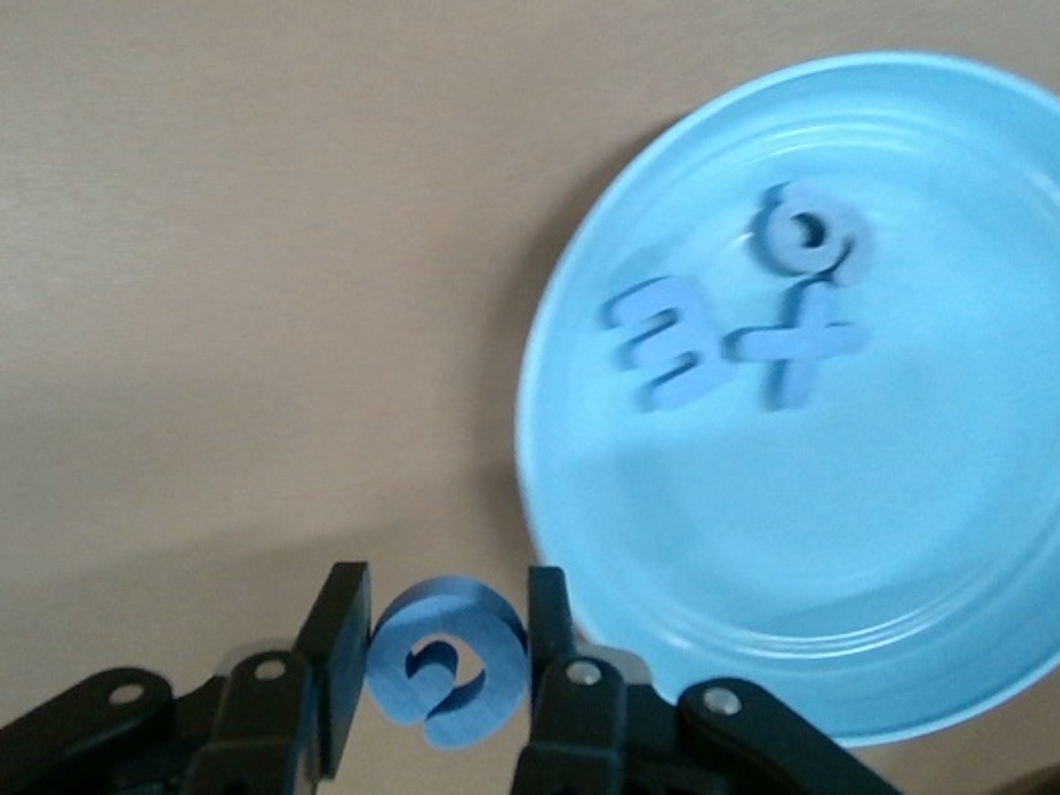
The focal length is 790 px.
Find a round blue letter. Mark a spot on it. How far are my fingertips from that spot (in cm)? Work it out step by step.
Where the fingertips would meet: pixel (445, 633), depth ≈ 16.4 cm
Round blue letter: pixel (453, 604), depth ≈ 15.2 cm
Forward = object depth − fingertip depth = 15.2 − 16.4 = -1.2 cm
Right of the fingertips ≈ 0.2 cm
Down from the fingertips ≈ -1.0 cm
Straight-line distance = √(forward² + right² + down²) = √((-1.2)² + 0.2² + (-1.0)²) = 1.6 cm
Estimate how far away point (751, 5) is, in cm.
22.5
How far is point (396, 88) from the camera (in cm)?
22.1
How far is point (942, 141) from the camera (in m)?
0.223
